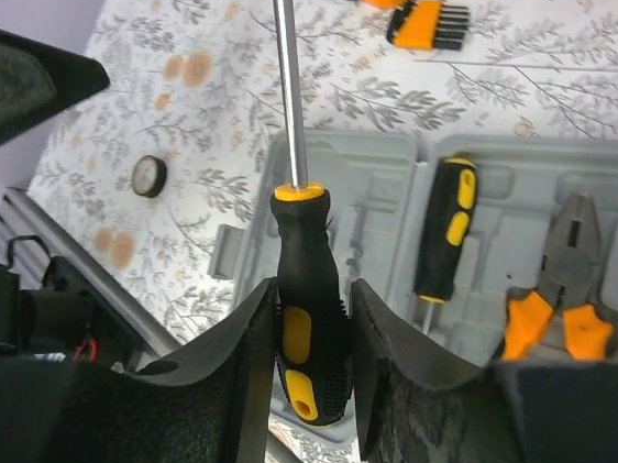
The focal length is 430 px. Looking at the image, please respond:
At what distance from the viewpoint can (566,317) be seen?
204 mm

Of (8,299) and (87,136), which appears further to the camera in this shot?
(87,136)

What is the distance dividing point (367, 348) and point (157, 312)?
1.151ft

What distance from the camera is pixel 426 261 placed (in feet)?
0.81

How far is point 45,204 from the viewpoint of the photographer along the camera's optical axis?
560mm

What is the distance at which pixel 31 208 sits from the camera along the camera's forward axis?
569mm

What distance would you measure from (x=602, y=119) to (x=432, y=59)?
11.3 cm

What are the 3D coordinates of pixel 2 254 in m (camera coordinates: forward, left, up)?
(0.595, 0.423, -0.032)

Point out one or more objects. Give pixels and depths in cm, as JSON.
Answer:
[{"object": "grey tool case", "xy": [373, 202], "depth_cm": 29.2}]

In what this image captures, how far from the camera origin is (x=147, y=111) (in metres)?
0.47

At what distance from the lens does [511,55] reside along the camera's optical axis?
0.870 ft

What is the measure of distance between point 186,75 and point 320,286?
1.265 ft

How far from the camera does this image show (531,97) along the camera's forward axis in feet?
0.83

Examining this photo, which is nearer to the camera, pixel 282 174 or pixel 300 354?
pixel 300 354

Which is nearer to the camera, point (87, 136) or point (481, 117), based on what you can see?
point (481, 117)

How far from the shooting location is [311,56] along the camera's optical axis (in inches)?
13.96

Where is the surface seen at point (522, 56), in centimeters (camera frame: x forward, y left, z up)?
(26.1, -13.1, 10.7)

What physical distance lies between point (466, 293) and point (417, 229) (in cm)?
4.6
